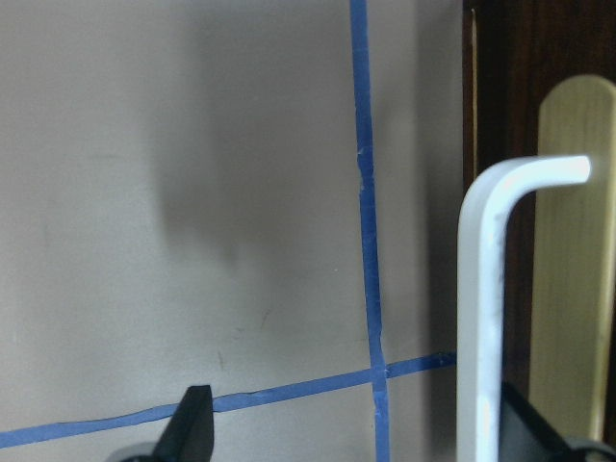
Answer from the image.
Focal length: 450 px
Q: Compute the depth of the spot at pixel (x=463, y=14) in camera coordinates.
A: The spot at pixel (x=463, y=14) lies at roughly 266 millimetres from the camera.
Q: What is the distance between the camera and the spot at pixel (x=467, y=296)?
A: Seen from the camera, the spot at pixel (x=467, y=296) lies at a depth of 158 millimetres.
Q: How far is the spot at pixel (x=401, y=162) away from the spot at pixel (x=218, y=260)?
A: The vector from the spot at pixel (x=401, y=162) to the spot at pixel (x=218, y=260) has a length of 126 millimetres.
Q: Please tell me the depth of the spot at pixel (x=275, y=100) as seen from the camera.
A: Along the camera's viewing axis, the spot at pixel (x=275, y=100) is 253 millimetres out.
